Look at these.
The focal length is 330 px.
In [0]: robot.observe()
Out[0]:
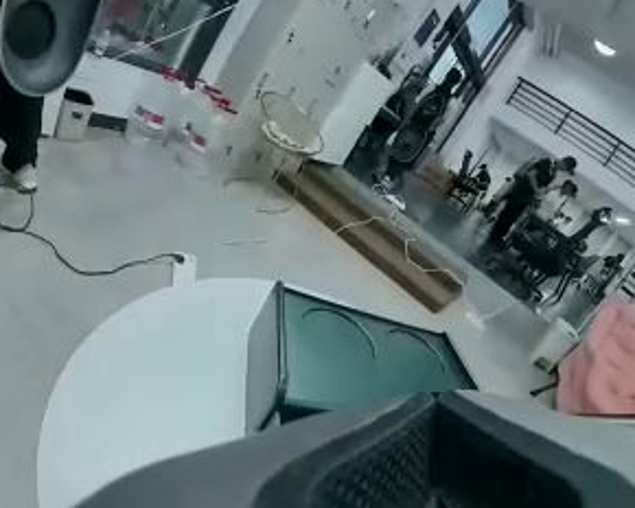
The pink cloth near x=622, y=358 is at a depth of 1.4 meters.
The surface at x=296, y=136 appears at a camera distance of 2.7 meters.
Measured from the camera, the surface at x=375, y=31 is 2.5 meters away.
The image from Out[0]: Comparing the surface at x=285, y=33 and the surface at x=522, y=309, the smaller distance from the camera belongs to the surface at x=285, y=33.
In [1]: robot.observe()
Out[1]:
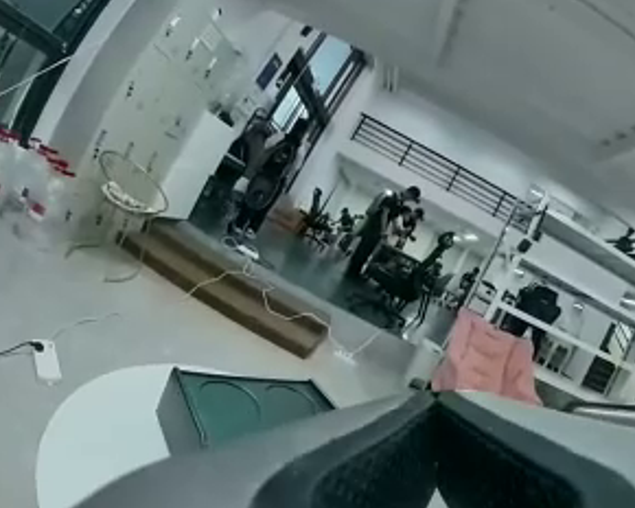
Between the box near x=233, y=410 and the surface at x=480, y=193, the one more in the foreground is the box near x=233, y=410.
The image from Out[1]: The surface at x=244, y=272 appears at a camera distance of 3.1 meters.
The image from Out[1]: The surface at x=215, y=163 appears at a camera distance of 3.4 meters.
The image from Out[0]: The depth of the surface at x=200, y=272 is 1.6 meters.
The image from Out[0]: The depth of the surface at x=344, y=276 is 2.2 meters.
